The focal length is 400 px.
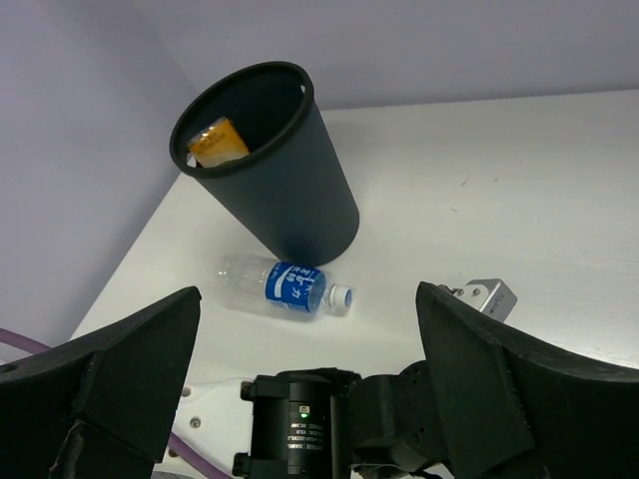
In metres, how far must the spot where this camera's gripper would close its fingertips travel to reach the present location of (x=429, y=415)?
0.126

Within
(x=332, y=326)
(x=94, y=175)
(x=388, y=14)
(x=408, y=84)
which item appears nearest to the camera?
(x=332, y=326)

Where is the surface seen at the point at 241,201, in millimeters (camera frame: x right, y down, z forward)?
(-98, -50, 481)

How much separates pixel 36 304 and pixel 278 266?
0.508m

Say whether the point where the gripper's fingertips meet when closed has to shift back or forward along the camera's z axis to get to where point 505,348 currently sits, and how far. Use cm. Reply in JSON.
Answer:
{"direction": "back", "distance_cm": 6.6}

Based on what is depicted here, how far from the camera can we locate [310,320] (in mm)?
565

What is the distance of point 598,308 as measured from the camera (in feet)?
1.428

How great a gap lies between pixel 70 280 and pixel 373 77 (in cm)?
71.7

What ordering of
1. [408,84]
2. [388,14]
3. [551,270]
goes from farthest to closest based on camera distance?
[408,84] → [388,14] → [551,270]

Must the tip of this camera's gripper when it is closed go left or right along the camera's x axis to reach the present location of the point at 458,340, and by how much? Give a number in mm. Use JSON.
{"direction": "right", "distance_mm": 42}

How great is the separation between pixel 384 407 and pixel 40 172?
76.2 centimetres

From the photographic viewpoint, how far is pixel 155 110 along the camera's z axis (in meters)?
0.886

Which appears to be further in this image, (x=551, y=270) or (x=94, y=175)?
(x=94, y=175)

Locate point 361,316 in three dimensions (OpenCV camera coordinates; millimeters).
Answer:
(55, 101, 538)

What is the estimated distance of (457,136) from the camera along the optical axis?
0.656 meters

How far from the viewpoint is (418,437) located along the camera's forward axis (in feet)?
0.709

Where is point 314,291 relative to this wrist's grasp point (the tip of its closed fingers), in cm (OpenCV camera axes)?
(-0.5, 4.8, 38.7)

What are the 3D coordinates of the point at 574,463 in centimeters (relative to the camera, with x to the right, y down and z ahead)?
(4.0, 3.5, 6.1)

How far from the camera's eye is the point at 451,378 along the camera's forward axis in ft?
0.363

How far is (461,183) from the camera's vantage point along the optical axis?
0.600 meters

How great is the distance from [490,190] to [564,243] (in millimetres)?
129

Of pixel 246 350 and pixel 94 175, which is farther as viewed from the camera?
pixel 94 175

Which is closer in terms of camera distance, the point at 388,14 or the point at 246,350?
the point at 246,350

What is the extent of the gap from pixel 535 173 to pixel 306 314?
38.8 cm

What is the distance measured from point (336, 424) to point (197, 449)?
9.4cm

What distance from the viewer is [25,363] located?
79mm

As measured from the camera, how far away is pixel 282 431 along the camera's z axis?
0.855 feet
